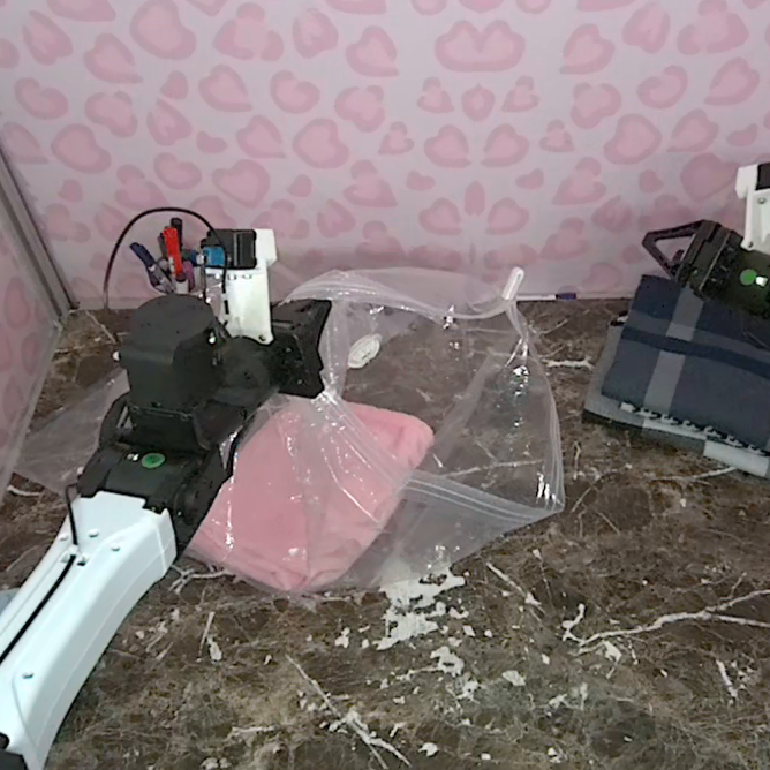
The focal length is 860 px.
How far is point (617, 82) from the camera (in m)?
1.024
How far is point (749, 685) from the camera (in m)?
0.884
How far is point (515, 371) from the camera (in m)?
0.899
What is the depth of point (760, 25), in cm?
97.2
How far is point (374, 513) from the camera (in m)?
0.736
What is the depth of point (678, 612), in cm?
93.6
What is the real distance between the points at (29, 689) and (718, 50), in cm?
93.3
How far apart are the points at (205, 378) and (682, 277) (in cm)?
46.7
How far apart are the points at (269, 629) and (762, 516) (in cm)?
57.8
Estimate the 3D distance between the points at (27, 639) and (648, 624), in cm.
65.6
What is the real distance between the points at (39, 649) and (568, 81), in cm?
83.4
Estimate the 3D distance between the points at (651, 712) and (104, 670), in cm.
56.4
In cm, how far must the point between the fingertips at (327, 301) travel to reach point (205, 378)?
19.7
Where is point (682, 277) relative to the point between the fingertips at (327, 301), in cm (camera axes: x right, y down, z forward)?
33.6, -2.7, 4.5
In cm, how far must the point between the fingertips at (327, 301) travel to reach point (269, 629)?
37.9
